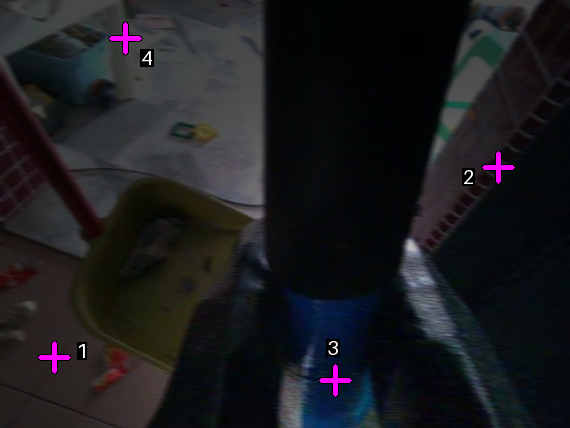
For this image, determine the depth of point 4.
Seen from the camera, point 4 lies at a depth of 115.0 cm.

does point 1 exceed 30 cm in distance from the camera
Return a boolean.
true

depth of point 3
The camera is separated from point 3 by 7.8 cm.

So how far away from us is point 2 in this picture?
The distance from the camera to point 2 is 42.7 cm.

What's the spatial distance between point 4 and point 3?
A straight line from point 4 to point 3 would be 133.5 cm long.

